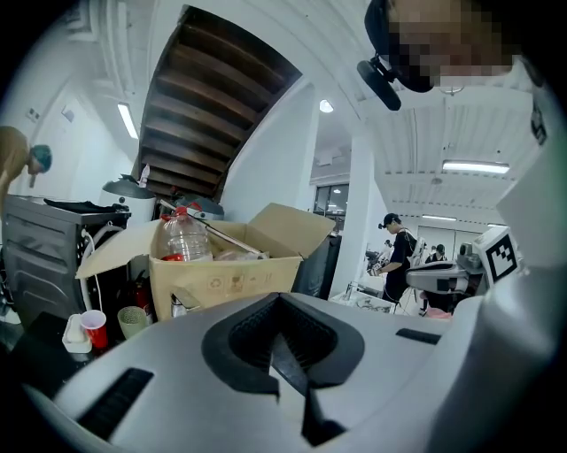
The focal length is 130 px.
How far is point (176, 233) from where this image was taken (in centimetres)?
51.3

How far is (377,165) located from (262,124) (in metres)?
2.203

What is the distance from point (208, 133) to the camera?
52.44 inches

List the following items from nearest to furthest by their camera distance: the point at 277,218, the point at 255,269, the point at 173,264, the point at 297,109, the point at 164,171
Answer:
the point at 173,264
the point at 255,269
the point at 277,218
the point at 297,109
the point at 164,171

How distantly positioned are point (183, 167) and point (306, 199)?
72.36 inches

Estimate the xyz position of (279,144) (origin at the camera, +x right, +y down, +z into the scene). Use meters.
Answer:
(-0.027, -0.780, 1.162)

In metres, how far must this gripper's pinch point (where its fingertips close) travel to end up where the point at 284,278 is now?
0.442

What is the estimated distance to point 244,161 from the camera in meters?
1.760

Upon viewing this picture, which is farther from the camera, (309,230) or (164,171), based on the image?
(164,171)

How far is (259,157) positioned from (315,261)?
1.263 meters

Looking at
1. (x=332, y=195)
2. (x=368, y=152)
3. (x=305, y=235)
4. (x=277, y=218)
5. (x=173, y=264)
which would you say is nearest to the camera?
(x=173, y=264)

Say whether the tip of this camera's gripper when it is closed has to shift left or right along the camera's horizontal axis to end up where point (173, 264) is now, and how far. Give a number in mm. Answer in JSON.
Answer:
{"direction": "left", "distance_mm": 285}

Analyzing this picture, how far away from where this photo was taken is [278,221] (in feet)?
2.732

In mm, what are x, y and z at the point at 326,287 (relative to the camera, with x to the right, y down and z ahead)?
(553, 780, 1549)

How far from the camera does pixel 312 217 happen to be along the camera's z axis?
741 millimetres

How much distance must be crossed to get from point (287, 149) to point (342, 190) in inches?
250.78

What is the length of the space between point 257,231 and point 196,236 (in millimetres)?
380

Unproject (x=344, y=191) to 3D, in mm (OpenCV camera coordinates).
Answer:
(3173, -1785, 6411)

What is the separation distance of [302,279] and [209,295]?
87.7 centimetres

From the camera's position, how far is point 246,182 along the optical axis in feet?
5.021

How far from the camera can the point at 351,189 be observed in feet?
4.772

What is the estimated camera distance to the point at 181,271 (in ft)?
0.957

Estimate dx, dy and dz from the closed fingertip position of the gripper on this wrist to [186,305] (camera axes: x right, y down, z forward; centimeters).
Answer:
(-22.3, 12.6, 12.7)

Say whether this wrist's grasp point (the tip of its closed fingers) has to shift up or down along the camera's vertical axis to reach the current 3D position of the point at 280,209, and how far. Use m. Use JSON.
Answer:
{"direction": "up", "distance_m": 0.172}

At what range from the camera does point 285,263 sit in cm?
49.9

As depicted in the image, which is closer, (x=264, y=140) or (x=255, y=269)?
(x=255, y=269)

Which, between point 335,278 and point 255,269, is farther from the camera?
point 335,278
